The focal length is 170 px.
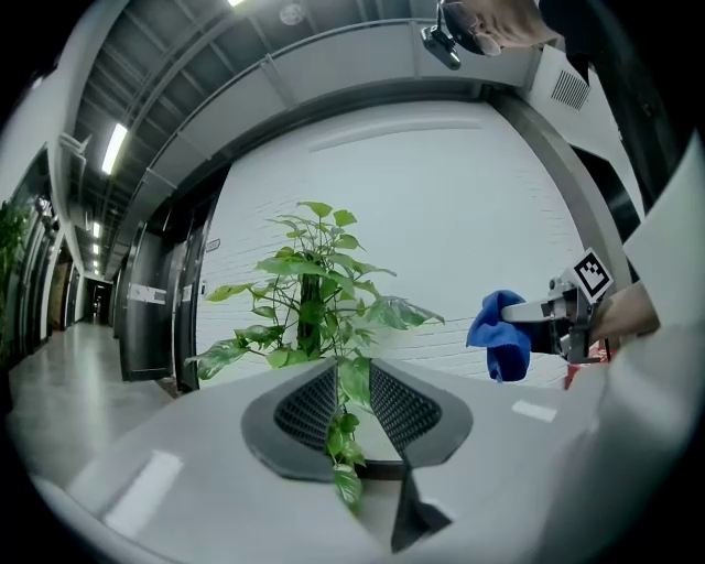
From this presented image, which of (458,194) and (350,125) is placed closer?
(458,194)

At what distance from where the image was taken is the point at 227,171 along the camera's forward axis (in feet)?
5.973

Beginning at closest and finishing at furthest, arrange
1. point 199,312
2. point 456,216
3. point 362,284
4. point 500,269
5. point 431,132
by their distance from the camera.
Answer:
point 362,284, point 500,269, point 456,216, point 431,132, point 199,312

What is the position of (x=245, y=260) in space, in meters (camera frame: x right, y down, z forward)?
(-0.917, -0.148, 1.282)

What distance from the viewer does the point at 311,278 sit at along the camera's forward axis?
0.687 meters

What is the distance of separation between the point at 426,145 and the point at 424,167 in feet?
0.927

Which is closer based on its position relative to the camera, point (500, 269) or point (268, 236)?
point (500, 269)

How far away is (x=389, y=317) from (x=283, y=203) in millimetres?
1333

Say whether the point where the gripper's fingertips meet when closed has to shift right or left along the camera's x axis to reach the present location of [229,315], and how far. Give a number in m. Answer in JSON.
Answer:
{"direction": "left", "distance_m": 1.047}

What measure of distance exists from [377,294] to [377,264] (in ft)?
1.389

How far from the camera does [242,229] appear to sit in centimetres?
137.6

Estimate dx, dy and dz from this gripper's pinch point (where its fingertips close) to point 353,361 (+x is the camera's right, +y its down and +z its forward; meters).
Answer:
(-0.005, 0.224, 0.404)

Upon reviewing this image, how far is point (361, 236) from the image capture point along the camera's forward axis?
3.474ft

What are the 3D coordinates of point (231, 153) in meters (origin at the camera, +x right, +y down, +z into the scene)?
(-1.726, -1.786, 1.742)

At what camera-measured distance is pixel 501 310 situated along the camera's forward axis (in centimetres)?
21.1

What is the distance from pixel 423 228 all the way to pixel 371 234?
0.329 meters

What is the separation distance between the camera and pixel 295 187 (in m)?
1.314

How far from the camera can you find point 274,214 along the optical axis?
1.303 meters

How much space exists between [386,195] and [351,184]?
0.946ft

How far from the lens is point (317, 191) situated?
4.061 ft

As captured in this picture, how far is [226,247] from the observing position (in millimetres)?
1394

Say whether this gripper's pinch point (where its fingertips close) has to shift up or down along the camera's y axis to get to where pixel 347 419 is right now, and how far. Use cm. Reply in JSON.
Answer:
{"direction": "down", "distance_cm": 48.3}

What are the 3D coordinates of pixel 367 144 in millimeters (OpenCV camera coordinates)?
(134, -1176, 1238)

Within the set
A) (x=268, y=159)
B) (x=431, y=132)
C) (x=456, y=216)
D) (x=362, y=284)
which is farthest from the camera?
(x=268, y=159)

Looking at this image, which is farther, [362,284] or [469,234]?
[469,234]

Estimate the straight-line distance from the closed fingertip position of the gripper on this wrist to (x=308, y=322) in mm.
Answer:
509

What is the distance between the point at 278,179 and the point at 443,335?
1873 millimetres
